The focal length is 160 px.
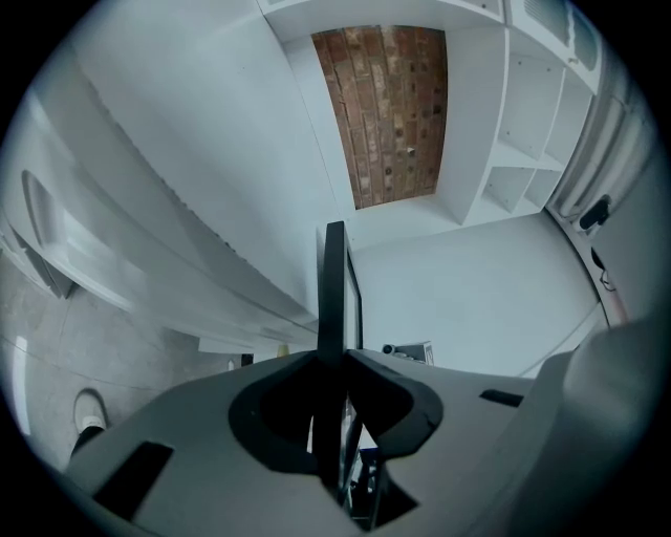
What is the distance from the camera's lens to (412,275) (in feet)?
2.180

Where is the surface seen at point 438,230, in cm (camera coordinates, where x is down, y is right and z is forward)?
(-15.2, 43.1, 58.2)

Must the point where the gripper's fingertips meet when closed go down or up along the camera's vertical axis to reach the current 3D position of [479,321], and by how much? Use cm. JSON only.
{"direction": "down", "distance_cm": 22.2}

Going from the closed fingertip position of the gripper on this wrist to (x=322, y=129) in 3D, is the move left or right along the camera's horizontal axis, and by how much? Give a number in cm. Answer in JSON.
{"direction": "left", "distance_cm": 4.8}

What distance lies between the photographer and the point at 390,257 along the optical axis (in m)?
0.648

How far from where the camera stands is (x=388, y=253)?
648 mm

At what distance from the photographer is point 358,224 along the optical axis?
69.7 cm

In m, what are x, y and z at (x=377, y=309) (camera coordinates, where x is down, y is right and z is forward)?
(0.193, 0.193, 0.683)

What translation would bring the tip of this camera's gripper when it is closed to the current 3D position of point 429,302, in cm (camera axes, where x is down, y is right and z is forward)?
(10.8, 41.8, 53.5)

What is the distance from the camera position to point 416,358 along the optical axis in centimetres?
22.9

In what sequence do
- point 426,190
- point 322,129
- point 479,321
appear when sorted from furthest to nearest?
1. point 426,190
2. point 479,321
3. point 322,129

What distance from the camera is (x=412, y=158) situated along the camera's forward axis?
23.93 inches

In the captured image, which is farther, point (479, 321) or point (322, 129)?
point (479, 321)

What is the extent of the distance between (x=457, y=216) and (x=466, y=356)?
642mm

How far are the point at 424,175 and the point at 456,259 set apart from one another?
1.466 ft

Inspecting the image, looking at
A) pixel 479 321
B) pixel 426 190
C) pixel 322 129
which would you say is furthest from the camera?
pixel 426 190

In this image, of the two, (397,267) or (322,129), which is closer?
(322,129)

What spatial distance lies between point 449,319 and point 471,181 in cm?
61.9

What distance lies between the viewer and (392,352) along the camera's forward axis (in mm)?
261

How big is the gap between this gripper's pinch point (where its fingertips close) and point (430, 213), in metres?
0.730

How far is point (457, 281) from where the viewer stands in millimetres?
645

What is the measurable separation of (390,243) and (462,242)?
14.63 inches

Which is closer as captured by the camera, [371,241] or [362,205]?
[371,241]

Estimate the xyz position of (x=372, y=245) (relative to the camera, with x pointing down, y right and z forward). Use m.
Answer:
(-0.086, 0.156, 0.637)

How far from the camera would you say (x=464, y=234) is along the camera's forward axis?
609 mm

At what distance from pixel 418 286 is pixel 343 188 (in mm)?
541

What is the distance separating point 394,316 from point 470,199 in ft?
1.882
